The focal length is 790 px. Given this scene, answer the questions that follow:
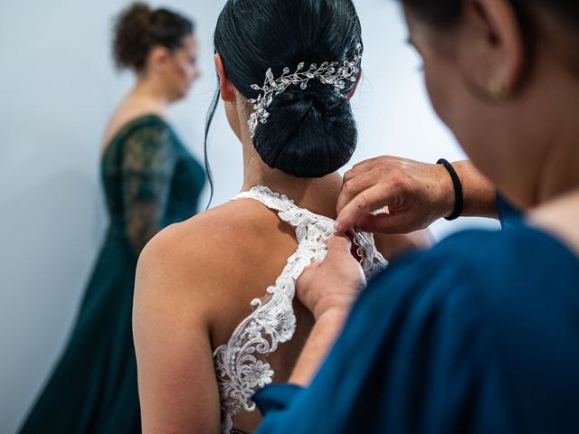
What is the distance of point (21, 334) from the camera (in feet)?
9.91

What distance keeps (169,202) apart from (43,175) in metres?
0.52

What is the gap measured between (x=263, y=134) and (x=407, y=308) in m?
0.58

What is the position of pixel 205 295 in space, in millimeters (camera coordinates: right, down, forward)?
(-101, 94, 946)

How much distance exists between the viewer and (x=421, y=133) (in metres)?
2.93

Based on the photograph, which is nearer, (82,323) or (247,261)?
(247,261)

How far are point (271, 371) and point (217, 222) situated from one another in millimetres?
196

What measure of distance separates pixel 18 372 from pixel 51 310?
10.4 inches

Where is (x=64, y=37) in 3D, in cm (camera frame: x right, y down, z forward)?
(-89, -71, 312)

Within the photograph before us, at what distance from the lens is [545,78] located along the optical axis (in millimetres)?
462

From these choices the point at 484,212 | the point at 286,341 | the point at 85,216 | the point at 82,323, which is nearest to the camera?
the point at 286,341

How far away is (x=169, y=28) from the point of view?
3.19m

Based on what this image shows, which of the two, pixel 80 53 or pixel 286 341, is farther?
pixel 80 53

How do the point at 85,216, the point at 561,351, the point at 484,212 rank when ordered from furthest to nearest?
the point at 85,216 → the point at 484,212 → the point at 561,351

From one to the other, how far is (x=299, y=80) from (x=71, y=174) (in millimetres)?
2347

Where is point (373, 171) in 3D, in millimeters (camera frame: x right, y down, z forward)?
(108, -59, 1018)

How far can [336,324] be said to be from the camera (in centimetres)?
73

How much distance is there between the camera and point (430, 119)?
116 inches

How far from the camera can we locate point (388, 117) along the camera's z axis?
9.53 ft

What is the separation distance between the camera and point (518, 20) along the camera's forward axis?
1.51 feet

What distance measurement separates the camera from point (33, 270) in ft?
10.0

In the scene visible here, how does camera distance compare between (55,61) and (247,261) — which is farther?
(55,61)

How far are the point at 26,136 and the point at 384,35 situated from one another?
141 centimetres
